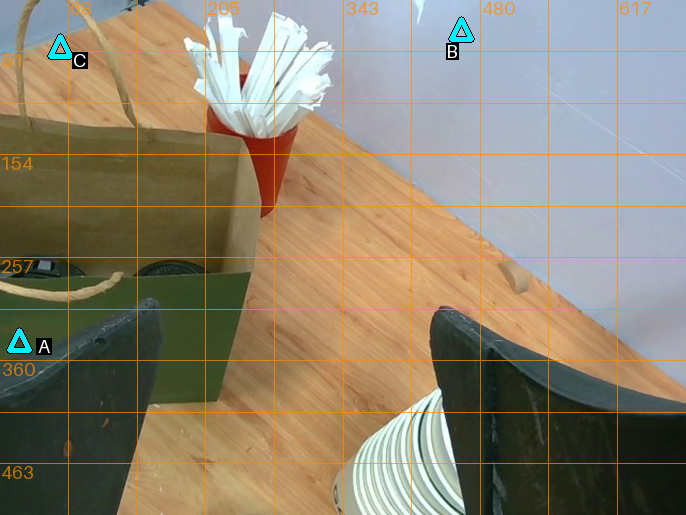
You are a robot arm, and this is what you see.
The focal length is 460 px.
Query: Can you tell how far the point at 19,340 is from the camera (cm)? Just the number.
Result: 29.1
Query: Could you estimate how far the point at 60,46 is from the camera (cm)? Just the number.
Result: 67.0
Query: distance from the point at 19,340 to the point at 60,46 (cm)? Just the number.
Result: 57.8
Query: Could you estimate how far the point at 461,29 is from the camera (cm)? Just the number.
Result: 56.7
